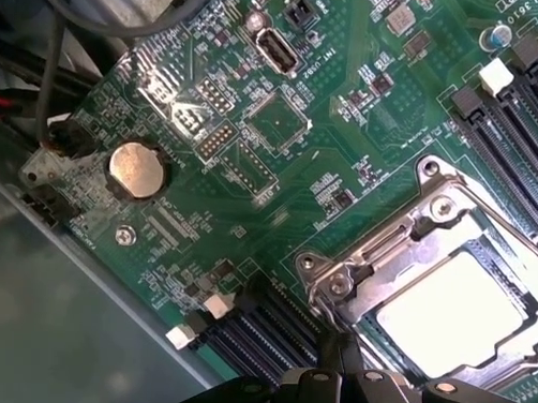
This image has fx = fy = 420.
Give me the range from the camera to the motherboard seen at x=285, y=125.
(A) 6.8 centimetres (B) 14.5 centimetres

(B)

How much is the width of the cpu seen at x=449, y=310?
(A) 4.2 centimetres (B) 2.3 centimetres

(A)

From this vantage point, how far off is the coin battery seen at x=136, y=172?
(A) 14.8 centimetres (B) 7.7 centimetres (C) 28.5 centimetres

(A)

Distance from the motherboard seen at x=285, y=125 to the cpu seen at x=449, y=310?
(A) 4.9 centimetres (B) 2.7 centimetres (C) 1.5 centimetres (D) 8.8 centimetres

(D)

